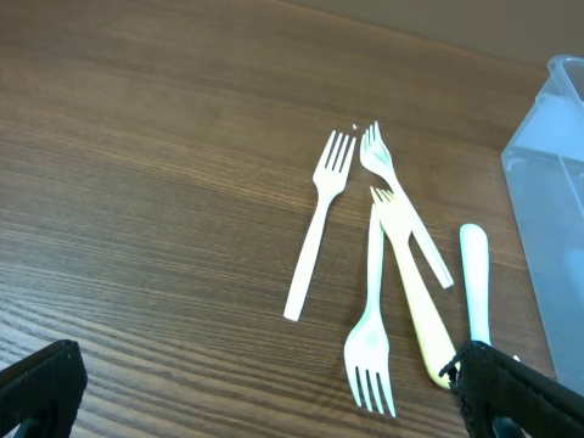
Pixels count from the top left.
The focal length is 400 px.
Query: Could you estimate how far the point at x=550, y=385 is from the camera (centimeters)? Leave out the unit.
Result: 7.2
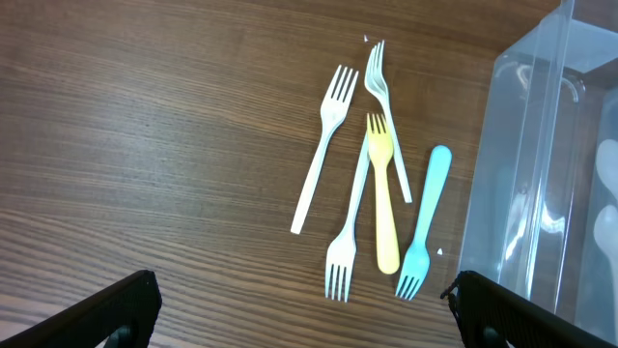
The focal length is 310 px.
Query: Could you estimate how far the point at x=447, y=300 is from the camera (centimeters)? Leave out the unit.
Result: 30.2
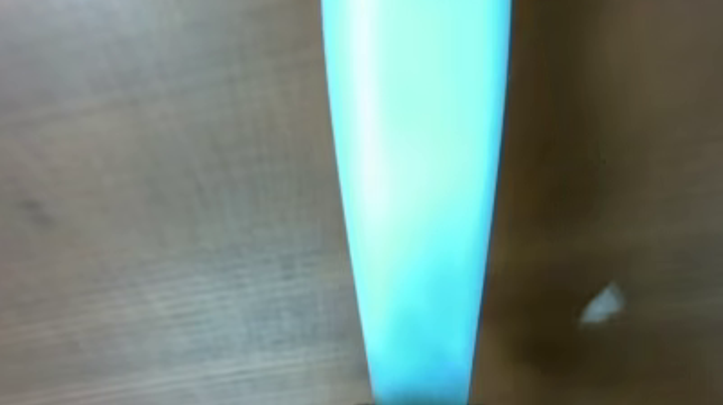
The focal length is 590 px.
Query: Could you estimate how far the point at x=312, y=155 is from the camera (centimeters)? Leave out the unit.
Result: 12.4
